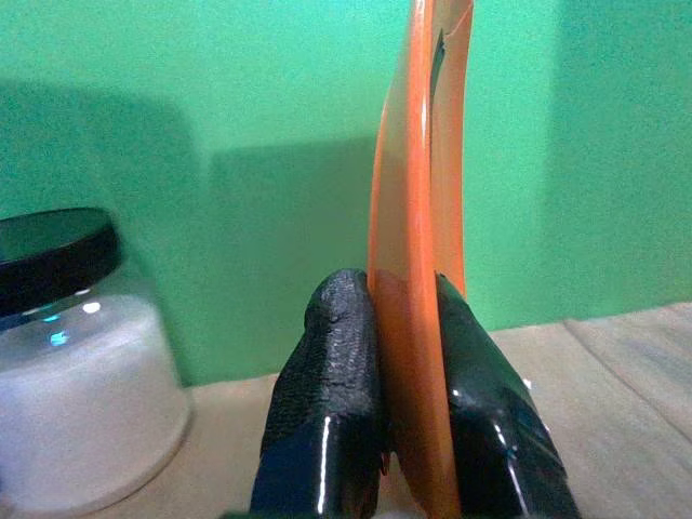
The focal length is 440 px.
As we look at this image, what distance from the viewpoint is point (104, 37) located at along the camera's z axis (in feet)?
0.876

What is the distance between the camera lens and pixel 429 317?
2.42 inches

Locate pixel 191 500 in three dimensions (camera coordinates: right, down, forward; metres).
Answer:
(-0.100, 0.153, 0.278)

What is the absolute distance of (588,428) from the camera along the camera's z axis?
0.981ft

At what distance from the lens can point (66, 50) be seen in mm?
267

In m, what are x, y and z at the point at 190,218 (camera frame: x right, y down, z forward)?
(-0.116, -0.029, 0.322)

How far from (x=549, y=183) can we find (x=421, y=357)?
337 mm

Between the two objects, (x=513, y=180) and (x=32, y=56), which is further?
(x=513, y=180)

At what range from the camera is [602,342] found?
380 millimetres

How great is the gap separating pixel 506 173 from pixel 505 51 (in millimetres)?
88

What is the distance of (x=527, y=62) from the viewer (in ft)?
1.013

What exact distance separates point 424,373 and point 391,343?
10 mm

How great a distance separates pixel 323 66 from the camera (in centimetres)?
29.1

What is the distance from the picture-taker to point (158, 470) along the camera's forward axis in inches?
11.66

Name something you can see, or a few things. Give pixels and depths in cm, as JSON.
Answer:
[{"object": "orange plate", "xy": [412, 282], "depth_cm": 6.2}]

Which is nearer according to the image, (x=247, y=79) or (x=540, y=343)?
(x=247, y=79)

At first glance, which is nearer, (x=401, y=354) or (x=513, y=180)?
(x=401, y=354)

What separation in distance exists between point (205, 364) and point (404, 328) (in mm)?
344
